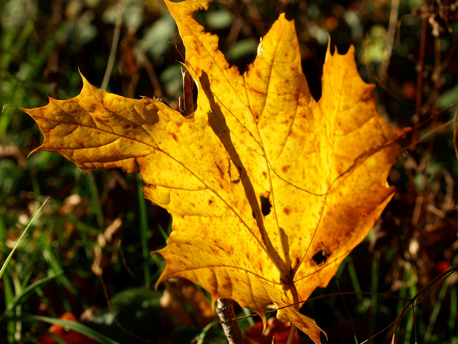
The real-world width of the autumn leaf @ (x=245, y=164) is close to four inches.
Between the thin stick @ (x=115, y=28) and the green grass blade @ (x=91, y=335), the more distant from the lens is the thin stick.
